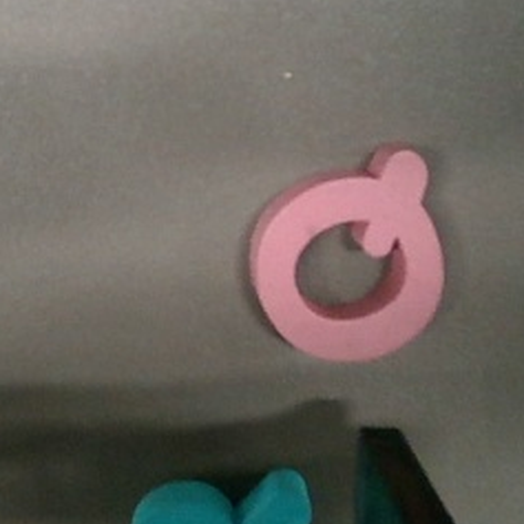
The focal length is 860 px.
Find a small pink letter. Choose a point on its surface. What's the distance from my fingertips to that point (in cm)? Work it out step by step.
Where the fingertips would meet: at (105, 468), depth ≈ 16.4 cm
Small pink letter: at (381, 200), depth ≈ 14.4 cm
Forward = object depth - fingertip depth = 14.4 - 16.4 = -2.0 cm
Right of the fingertips ≈ 4.8 cm
Down from the fingertips ≈ -5.3 cm
Straight-line distance = √(forward² + right² + down²) = √((-2.0)² + 4.8² + (-5.3)²) = 7.4 cm
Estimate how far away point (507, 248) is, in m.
0.153
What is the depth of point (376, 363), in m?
0.156
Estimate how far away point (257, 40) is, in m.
0.147
